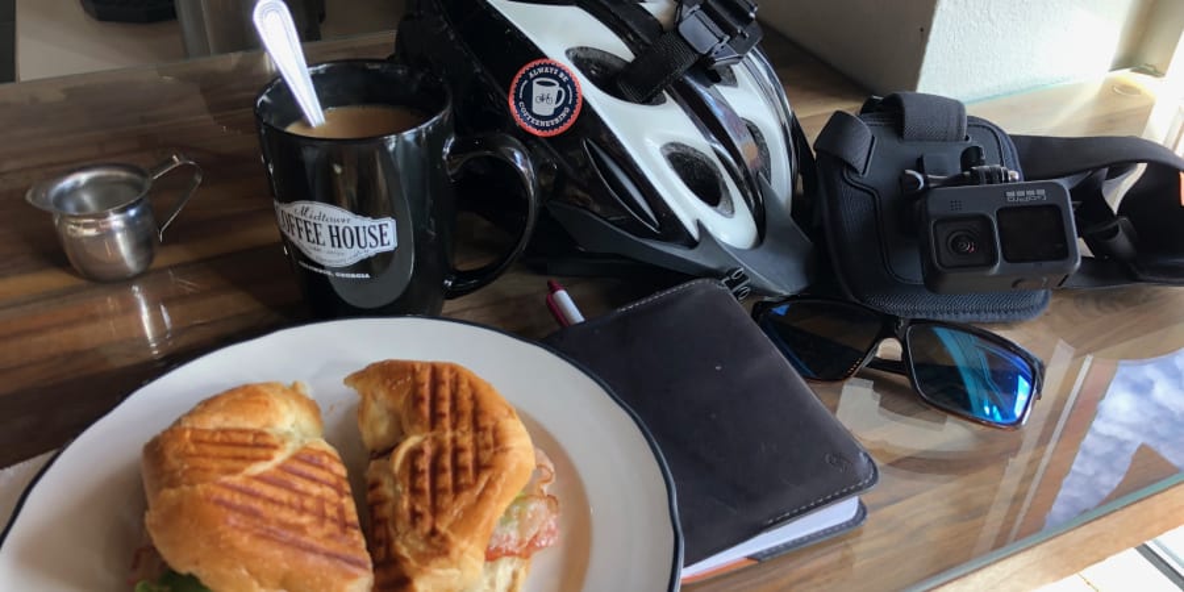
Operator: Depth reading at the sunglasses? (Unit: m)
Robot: 0.580
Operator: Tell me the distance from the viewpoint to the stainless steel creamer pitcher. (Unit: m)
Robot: 0.567
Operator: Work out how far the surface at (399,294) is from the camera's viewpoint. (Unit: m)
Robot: 0.543
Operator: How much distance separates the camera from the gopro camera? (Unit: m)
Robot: 0.565
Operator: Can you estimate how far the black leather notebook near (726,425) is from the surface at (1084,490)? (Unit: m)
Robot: 0.156
